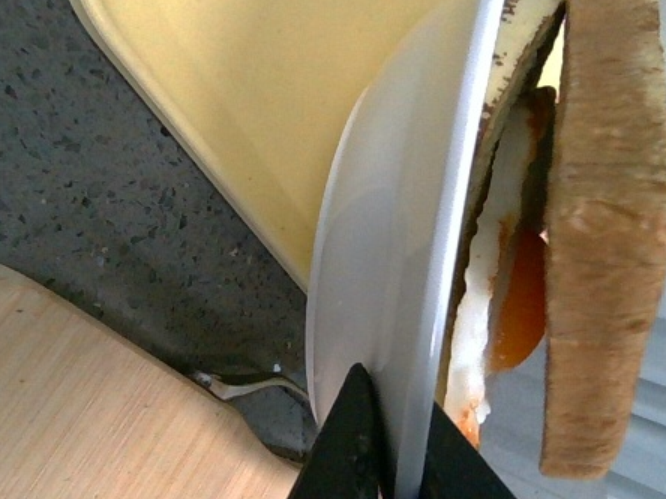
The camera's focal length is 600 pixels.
farther item, the point at (342, 463) vs the point at (5, 481) = The point at (5, 481)
range to the point at (249, 277) = 176 mm
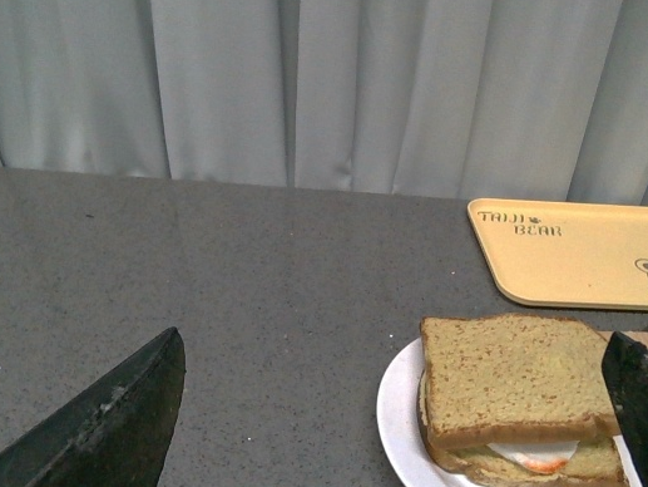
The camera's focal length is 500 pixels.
farther item, the point at (169, 257) vs the point at (135, 195) = The point at (135, 195)
range to the point at (573, 53) = 605 mm
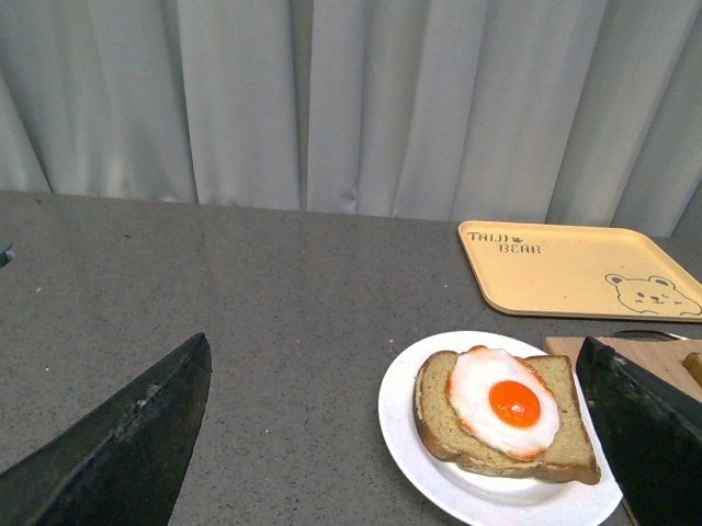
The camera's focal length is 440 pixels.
range to the point at (351, 55) = 588 mm
